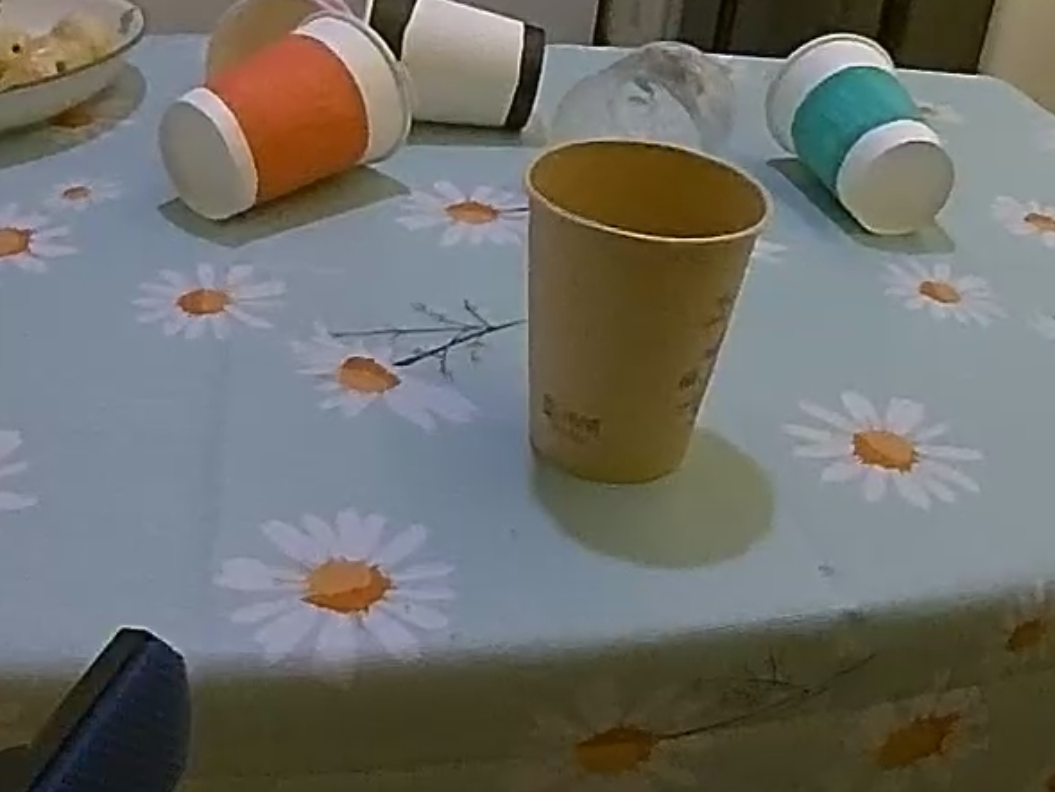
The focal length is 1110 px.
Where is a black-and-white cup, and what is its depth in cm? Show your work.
Position in the image: (459, 51)
Opposite edges: (426, 127), (464, 4)
Span in pixels = √((464 - 426)² + (127 - 4)²) = 129 px
True span ≈ 6.6 cm
Distance = focal length × true span / span in pixels = 1110 × 6.6 / 129 = 56.8 cm
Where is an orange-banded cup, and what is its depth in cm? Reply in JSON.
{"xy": [276, 128], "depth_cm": 43.0}
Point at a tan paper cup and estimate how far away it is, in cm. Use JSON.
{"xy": [638, 310], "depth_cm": 30.0}
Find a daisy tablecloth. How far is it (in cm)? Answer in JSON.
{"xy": [61, 391], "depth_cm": 32.9}
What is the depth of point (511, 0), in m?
1.827
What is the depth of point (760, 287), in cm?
46.4
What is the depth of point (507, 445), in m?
0.346
